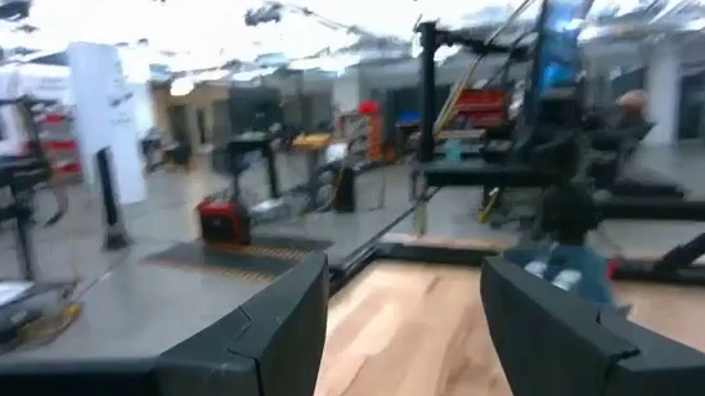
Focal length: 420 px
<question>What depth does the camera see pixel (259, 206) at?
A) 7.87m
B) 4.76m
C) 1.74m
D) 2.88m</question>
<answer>B</answer>
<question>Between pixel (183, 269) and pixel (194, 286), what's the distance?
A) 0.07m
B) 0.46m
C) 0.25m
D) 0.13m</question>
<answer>B</answer>
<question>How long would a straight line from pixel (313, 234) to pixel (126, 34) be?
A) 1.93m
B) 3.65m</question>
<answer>B</answer>
